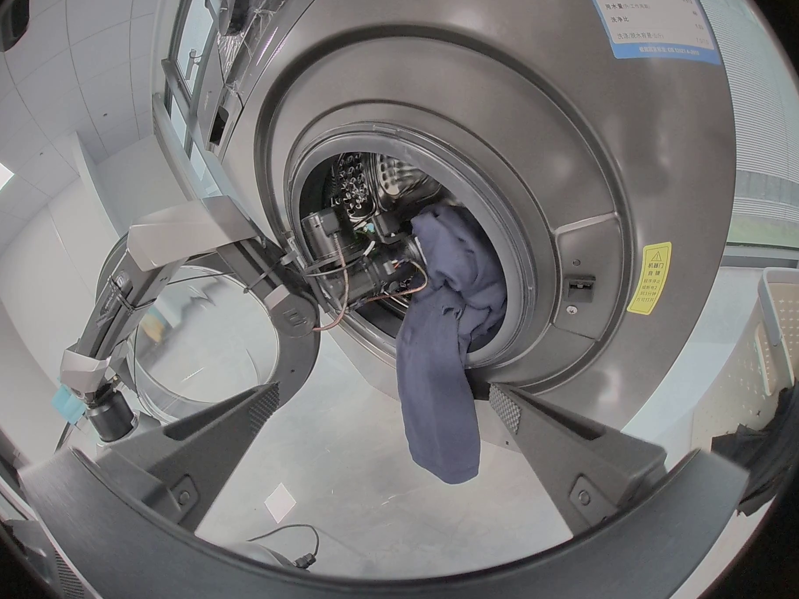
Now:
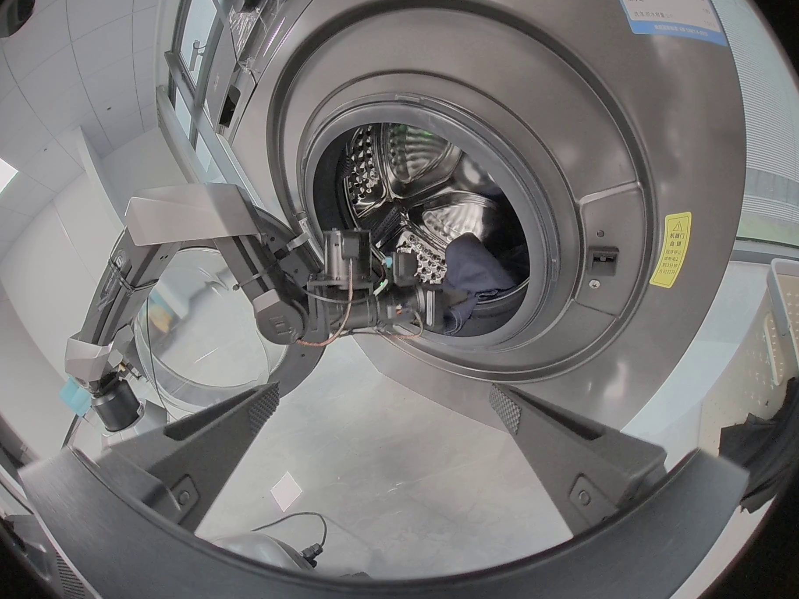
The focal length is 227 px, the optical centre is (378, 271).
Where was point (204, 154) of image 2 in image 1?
[198, 163]
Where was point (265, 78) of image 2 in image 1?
[251, 101]
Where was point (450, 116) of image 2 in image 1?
[426, 148]
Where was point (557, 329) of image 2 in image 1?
[537, 350]
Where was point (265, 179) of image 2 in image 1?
[255, 198]
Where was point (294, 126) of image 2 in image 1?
[280, 148]
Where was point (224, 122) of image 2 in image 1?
[214, 140]
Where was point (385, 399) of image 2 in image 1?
[376, 412]
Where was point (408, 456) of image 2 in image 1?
[398, 469]
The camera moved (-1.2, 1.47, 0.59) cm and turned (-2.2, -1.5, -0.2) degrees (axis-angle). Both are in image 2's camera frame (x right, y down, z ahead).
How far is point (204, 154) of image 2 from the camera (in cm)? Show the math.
Same point in image 1: (198, 163)
Lens distortion: too large to triangulate
Depth: about 209.5 cm
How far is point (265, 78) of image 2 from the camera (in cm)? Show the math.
Same point in image 1: (251, 101)
Lens distortion: too large to triangulate
Depth: about 18.4 cm
